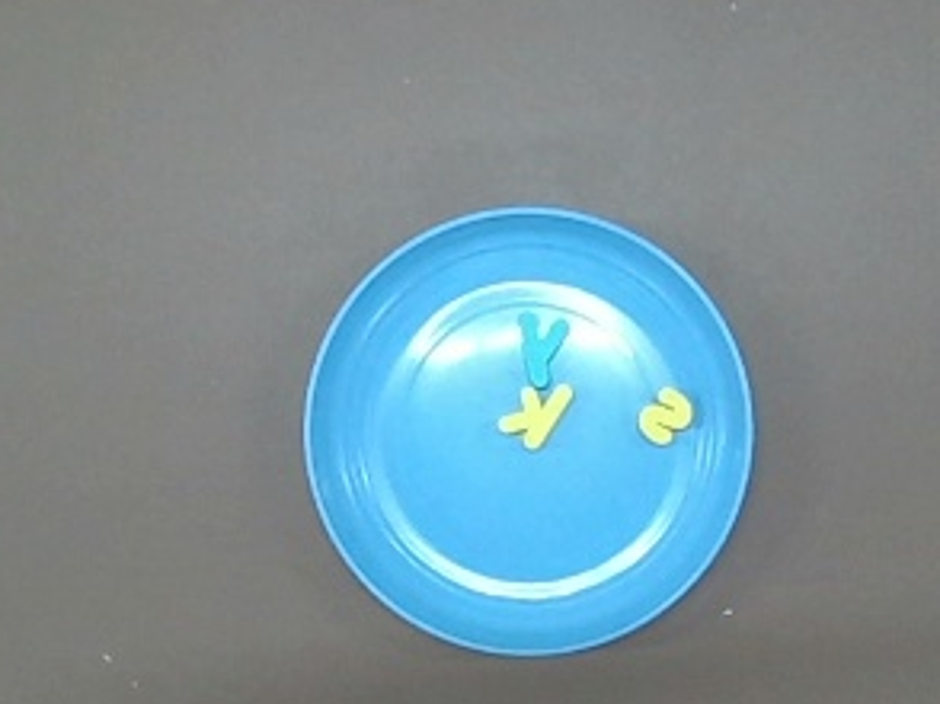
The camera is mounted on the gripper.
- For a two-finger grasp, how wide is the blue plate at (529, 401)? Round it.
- The true width of the blue plate at (529, 401) is 0.20 m.
